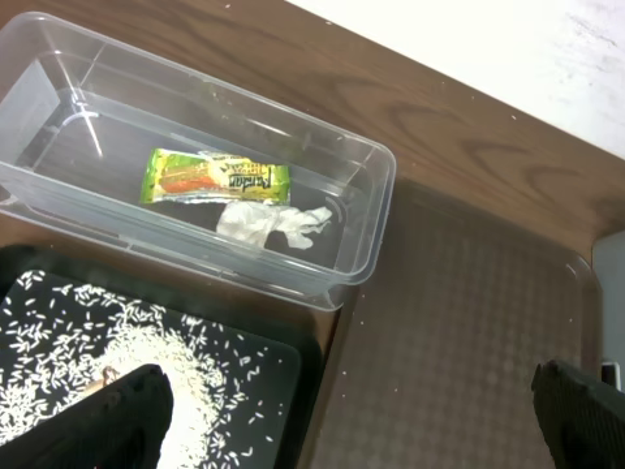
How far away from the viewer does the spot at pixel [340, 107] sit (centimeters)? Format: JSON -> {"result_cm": 51.0}
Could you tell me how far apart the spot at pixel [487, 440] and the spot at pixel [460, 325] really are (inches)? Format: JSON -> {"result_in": 4.5}
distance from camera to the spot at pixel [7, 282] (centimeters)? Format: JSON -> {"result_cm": 36.4}
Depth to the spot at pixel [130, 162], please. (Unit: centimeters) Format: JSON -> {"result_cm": 42.3}
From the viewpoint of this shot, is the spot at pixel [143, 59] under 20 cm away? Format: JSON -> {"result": false}
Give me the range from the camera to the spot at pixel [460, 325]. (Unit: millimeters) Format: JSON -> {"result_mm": 436}
